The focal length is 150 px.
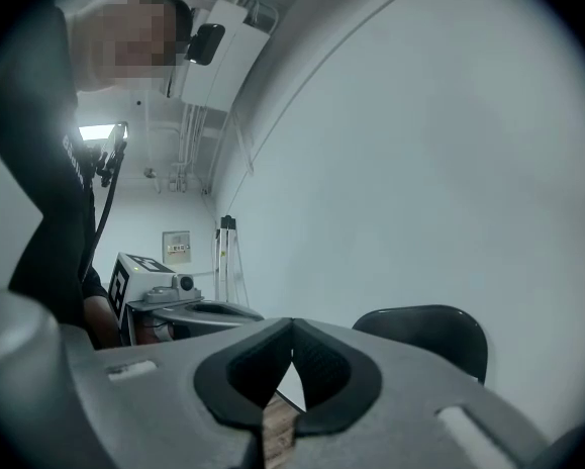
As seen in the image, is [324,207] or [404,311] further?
[324,207]

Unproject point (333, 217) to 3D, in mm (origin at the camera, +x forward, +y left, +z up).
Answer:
(613, -170, 69)

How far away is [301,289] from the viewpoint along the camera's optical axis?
758 mm

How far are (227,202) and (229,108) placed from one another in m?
1.036

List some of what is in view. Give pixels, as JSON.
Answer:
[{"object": "chair", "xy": [428, 336]}]

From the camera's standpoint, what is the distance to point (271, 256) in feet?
3.237

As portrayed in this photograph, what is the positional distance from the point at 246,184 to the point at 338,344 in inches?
56.44

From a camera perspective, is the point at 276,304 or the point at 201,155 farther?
the point at 201,155

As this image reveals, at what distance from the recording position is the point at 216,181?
2124 millimetres

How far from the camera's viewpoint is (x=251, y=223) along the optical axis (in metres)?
1.232

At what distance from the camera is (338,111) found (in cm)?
55.3

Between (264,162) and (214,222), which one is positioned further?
(214,222)

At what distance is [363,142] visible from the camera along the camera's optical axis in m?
0.485

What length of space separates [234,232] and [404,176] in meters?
1.489

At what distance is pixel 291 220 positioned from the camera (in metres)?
0.827

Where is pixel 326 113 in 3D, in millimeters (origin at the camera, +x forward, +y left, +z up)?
(610, -159, 570)

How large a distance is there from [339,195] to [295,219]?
0.285 meters

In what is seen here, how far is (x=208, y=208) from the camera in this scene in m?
2.354
